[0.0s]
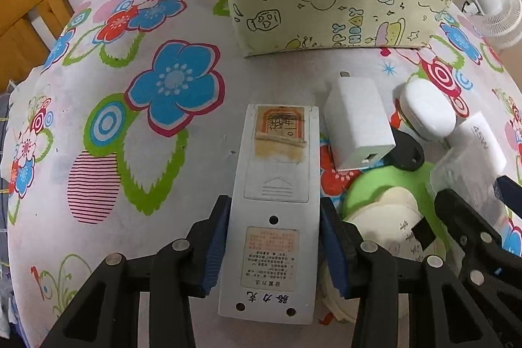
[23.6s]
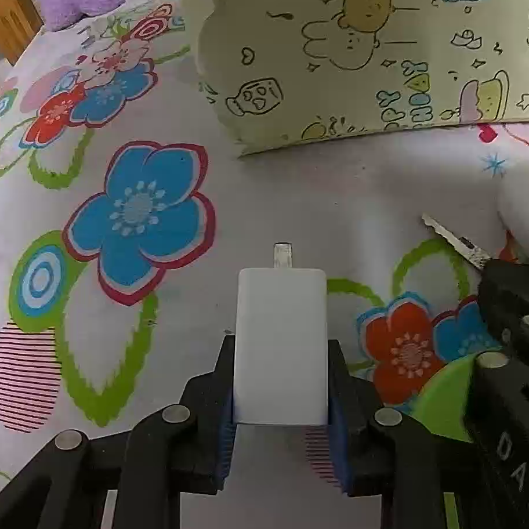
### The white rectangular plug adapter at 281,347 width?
2.5cm

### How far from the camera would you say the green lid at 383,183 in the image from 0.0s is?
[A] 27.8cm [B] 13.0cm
[B] 13.0cm

